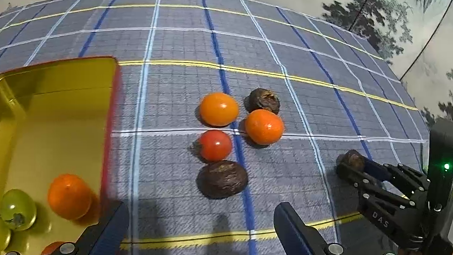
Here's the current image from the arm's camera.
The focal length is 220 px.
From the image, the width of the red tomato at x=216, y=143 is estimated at 2.9 cm.
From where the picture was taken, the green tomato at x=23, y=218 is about 12.5 cm away.
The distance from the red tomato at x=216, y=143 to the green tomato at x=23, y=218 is 18.1 cm.
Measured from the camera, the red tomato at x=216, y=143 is 19.1 cm away.
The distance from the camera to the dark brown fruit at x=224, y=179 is 17.3 cm.
